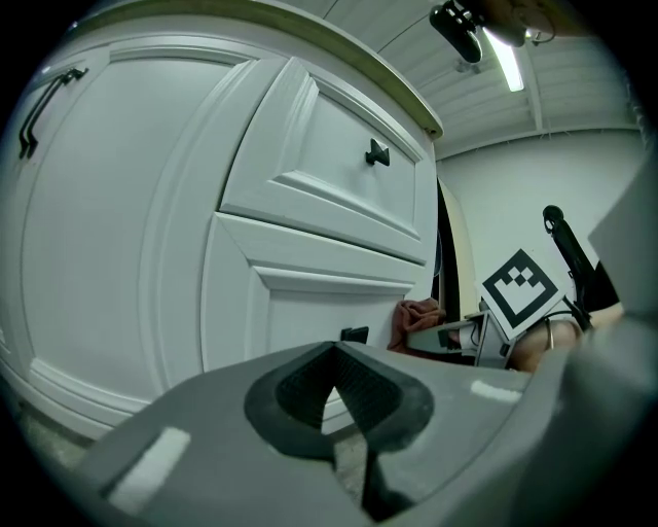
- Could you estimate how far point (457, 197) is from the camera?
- 197.1 cm
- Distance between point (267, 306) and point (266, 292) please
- 1.1 cm
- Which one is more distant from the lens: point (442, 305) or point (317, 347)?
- Point (442, 305)
